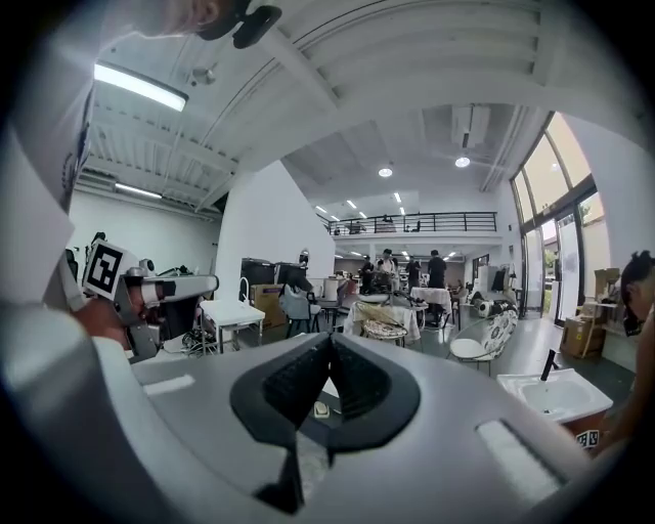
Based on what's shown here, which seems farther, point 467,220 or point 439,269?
point 467,220

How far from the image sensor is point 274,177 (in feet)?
10.45

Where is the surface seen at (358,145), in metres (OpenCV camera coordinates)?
(1.079, -4.393, 5.244)

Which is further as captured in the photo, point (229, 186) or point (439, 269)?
point (439, 269)

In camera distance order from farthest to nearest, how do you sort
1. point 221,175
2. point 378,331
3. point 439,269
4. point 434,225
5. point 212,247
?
point 434,225, point 212,247, point 439,269, point 221,175, point 378,331

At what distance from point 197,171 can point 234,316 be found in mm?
2922

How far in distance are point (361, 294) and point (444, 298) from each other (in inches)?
72.19

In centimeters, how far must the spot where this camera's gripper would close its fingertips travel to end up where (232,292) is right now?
224.9

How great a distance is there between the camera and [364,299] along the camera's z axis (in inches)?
66.99

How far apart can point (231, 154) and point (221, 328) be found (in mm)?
2412

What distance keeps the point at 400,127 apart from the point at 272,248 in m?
5.46

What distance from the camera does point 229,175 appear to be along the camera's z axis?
2.13 m

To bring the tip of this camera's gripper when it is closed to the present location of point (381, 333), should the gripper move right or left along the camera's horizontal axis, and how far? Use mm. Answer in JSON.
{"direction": "right", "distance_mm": 446}

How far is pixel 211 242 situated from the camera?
4.31m

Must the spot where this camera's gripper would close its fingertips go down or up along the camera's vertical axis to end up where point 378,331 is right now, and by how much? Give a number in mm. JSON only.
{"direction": "down", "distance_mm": 610}

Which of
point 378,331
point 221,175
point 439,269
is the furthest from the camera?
point 439,269

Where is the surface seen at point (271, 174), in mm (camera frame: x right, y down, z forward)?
(-1327, -1865, 3091)

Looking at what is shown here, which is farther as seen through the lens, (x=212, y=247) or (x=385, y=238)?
(x=385, y=238)

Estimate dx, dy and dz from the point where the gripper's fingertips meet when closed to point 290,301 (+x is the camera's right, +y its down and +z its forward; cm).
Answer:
(-52.1, 50.9, 181.1)

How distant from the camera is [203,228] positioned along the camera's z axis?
4064 mm

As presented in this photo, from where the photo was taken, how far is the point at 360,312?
1.61 metres

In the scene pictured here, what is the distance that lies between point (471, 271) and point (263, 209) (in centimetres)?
931.2

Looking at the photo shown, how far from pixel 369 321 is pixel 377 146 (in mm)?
6296

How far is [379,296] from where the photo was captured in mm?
1604

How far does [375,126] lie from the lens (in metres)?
4.18

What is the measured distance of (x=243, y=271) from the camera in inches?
89.29

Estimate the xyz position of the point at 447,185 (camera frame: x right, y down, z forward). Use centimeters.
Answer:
(494.2, -306.1, 529.8)
